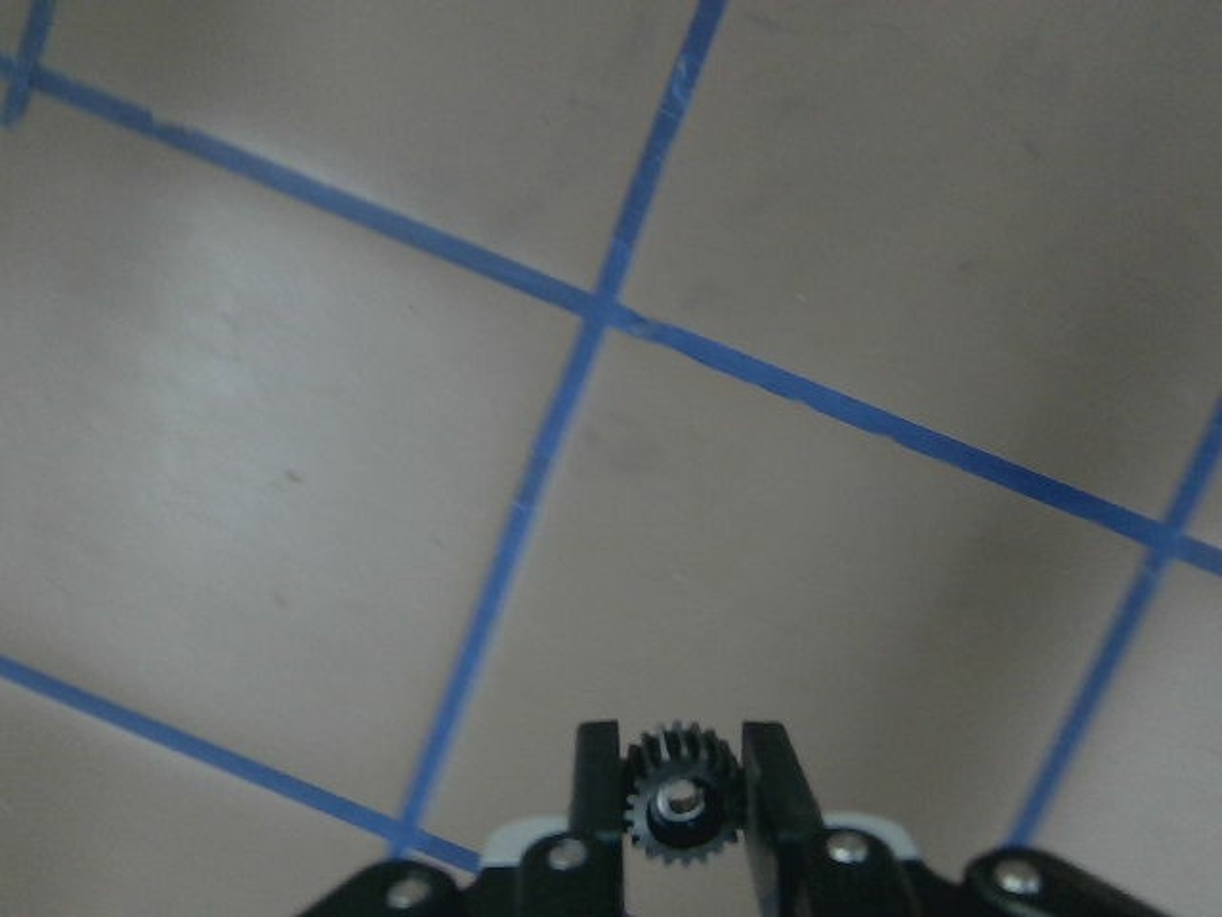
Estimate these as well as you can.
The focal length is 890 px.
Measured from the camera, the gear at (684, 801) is 14.4 cm away.
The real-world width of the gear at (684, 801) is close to 1.7 cm.
